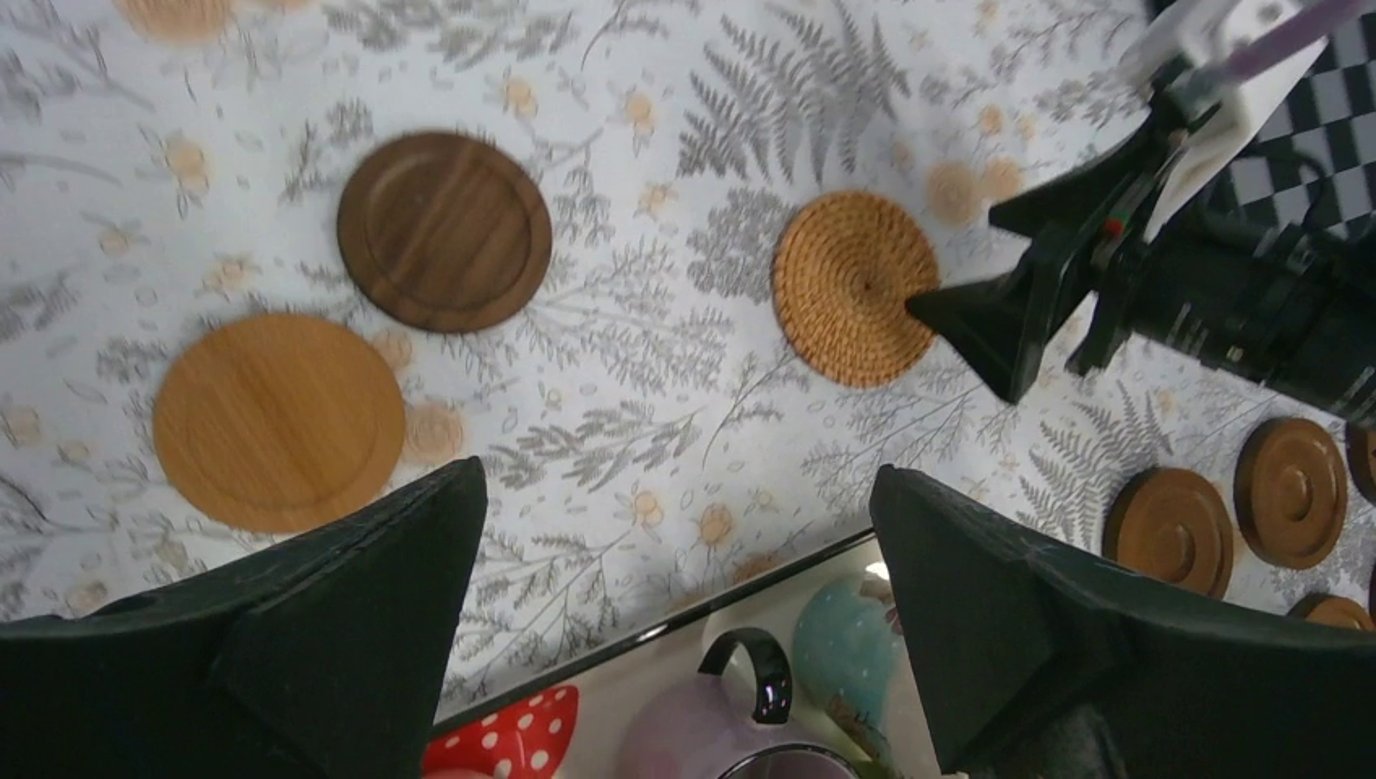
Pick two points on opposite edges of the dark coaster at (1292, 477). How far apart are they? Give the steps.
Real size ≈ 10.6 cm
Edge pixels: (1290, 419), (1290, 567)
Size in pixels = 567 - 419 = 148 px
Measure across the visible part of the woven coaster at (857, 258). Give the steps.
Real size ≈ 10.7 cm
Edge pixels: (856, 192), (856, 387)
Size in pixels = 387 - 192 = 195 px
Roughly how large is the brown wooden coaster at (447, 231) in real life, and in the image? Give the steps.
Real size ≈ 8.9 cm
Edge pixels: (338, 232), (550, 232)
Size in pixels = 550 - 338 = 212 px
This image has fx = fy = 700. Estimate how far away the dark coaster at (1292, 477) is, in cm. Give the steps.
Distance from the camera = focal length × real size / size in pixels = 700 × 10.6 / 148 = 50.1 cm
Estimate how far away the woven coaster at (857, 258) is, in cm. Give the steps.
Distance from the camera = focal length × real size / size in pixels = 700 × 10.7 / 195 = 38.4 cm
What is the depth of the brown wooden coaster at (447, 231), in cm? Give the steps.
Distance from the camera = focal length × real size / size in pixels = 700 × 8.9 / 212 = 29.4 cm
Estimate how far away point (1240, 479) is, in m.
0.489
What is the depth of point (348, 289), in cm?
29.6
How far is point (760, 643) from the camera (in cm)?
28.1
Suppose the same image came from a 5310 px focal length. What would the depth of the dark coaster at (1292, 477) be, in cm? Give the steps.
Distance from the camera = focal length × real size / size in pixels = 5310 × 10.6 / 148 = 380.3 cm
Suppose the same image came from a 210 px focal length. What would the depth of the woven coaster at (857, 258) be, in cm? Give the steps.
Distance from the camera = focal length × real size / size in pixels = 210 × 10.7 / 195 = 11.5 cm
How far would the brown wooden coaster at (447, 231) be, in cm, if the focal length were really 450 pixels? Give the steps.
Distance from the camera = focal length × real size / size in pixels = 450 × 8.9 / 212 = 18.9 cm
